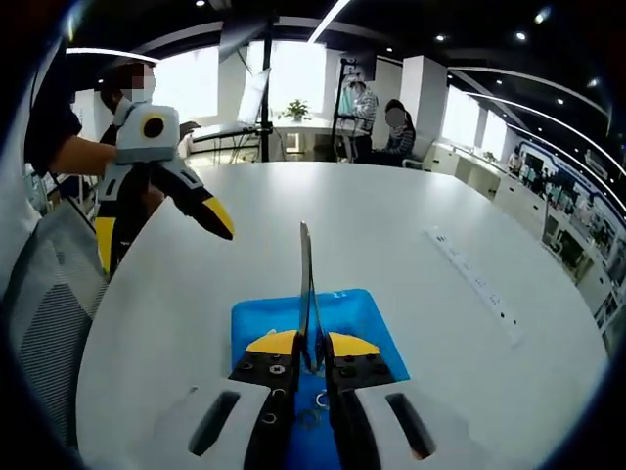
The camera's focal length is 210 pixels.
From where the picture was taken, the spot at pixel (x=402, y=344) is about 190 mm away.
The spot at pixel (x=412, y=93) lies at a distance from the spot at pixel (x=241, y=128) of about 3926 mm.
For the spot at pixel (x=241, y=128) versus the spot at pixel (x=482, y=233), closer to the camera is the spot at pixel (x=482, y=233).
